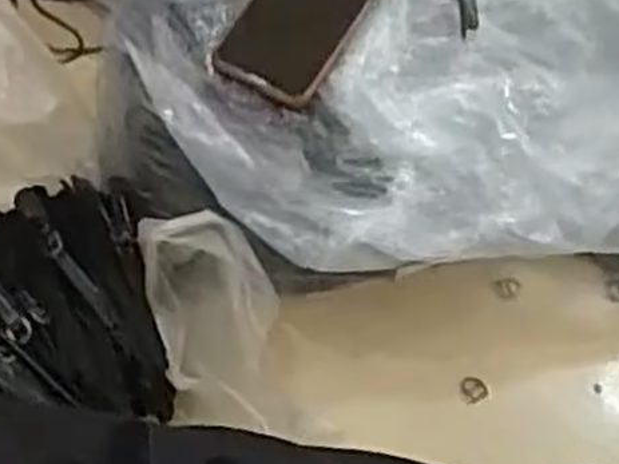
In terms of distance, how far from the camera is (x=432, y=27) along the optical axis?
0.783 metres

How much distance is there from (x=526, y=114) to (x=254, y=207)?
0.677ft

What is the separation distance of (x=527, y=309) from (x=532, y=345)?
32mm

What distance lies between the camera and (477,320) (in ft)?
2.809

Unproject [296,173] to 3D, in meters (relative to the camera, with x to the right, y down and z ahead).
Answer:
(-0.010, -0.040, 0.715)

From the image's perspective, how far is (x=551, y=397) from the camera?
831 millimetres

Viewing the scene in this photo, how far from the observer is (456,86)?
2.422ft

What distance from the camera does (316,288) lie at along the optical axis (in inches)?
33.62

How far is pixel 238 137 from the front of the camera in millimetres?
739

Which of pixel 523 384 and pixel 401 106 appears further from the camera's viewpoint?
pixel 523 384

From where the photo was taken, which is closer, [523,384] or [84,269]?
[84,269]

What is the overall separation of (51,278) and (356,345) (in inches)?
10.10

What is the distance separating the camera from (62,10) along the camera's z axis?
3.250ft

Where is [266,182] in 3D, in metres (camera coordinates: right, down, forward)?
(-0.030, -0.034, 0.716)

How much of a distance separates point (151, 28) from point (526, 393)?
0.412m

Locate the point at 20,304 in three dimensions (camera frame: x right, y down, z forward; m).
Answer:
(-0.211, 0.053, 0.732)

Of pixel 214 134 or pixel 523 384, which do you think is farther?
pixel 523 384

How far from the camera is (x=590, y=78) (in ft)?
2.424

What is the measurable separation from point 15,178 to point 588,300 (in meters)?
0.489

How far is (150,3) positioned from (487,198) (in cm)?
29.1

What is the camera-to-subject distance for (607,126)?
28.88 inches
